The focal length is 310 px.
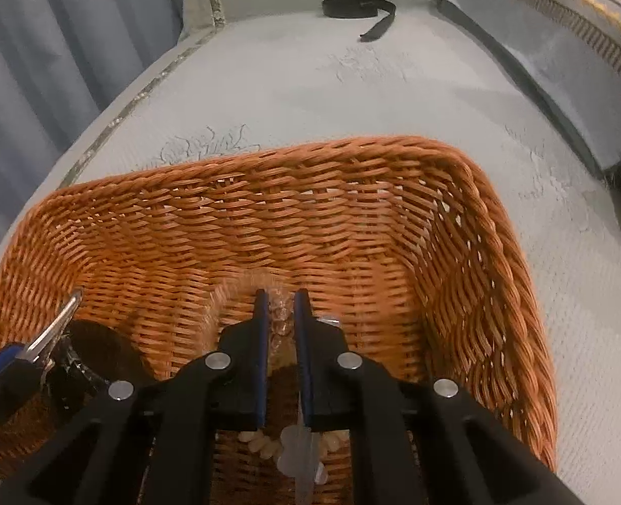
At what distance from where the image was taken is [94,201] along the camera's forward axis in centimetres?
16.2

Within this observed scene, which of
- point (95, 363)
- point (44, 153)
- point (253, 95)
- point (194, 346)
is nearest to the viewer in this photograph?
point (95, 363)

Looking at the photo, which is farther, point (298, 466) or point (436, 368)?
point (436, 368)

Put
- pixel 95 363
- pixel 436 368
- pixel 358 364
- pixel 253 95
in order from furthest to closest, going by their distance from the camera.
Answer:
pixel 253 95, pixel 436 368, pixel 95 363, pixel 358 364

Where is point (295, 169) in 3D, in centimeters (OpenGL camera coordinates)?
(-0.7, 4.0, -14.7)

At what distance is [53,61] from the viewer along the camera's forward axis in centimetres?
35.1

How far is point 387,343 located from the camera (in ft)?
0.468

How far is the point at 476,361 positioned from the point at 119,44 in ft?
2.664

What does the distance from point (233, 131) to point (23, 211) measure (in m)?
0.345

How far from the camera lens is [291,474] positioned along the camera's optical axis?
99 millimetres

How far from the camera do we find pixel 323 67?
360 millimetres

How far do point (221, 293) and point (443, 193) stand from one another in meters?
0.127

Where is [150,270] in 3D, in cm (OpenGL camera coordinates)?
(-10.3, -1.3, -18.4)

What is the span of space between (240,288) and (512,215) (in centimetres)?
19.3

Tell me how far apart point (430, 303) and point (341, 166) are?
80mm

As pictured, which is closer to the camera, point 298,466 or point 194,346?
point 298,466

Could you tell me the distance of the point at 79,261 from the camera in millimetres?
189

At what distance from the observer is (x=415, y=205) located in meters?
0.149

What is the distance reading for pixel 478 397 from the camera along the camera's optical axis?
0.321 ft

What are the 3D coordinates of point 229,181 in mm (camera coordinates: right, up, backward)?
(-41, 36, -152)

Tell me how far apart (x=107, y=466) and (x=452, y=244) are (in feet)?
0.477

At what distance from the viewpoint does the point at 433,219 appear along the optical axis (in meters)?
0.145

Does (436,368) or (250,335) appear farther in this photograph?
(436,368)
